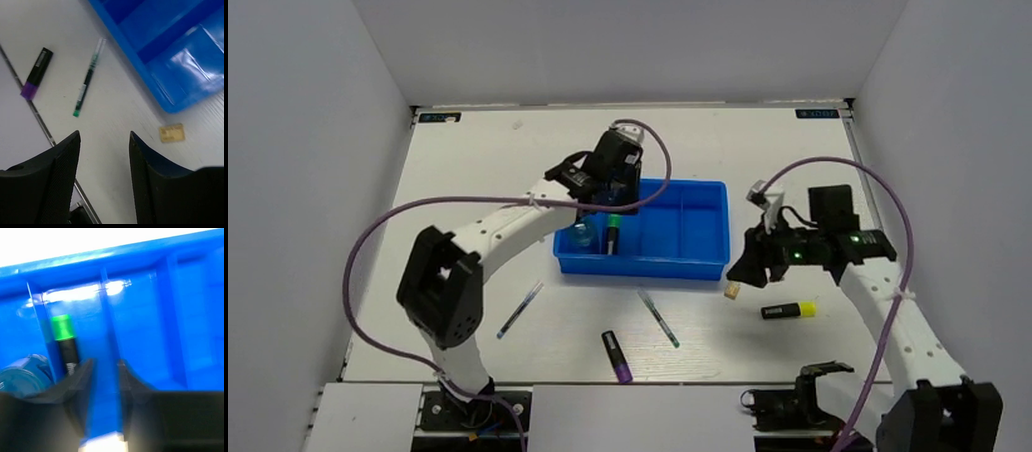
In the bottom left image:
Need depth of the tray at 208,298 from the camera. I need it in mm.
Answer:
286 mm.
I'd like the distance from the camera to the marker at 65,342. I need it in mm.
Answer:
248 mm.
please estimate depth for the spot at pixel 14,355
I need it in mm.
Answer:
257 mm.
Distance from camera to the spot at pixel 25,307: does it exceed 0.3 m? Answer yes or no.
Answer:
No.
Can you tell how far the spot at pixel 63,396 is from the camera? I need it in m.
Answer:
0.091 m.
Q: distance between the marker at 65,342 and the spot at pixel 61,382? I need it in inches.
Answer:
6.3 in.
